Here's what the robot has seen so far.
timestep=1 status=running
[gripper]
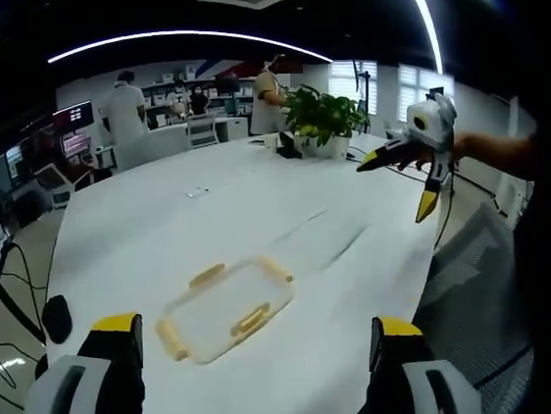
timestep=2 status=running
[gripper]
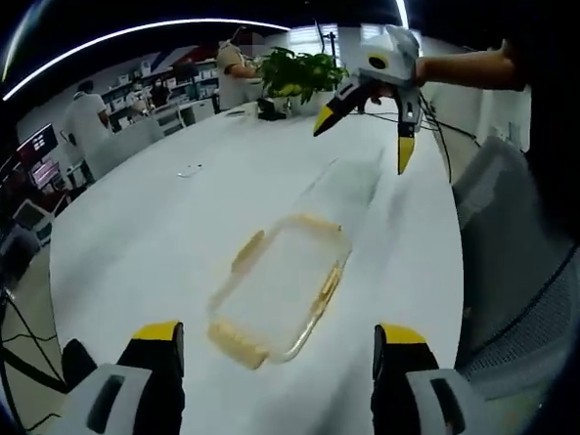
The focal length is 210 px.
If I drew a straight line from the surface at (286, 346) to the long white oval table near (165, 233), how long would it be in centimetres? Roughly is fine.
26
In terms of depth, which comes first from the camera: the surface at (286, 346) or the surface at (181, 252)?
surface at (286, 346)
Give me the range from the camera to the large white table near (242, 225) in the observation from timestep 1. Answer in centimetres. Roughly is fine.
43
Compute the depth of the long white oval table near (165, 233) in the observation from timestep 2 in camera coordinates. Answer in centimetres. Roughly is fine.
30
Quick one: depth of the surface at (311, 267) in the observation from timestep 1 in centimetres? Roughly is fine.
33
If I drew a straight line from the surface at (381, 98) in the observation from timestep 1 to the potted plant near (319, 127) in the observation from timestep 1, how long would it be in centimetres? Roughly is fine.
514
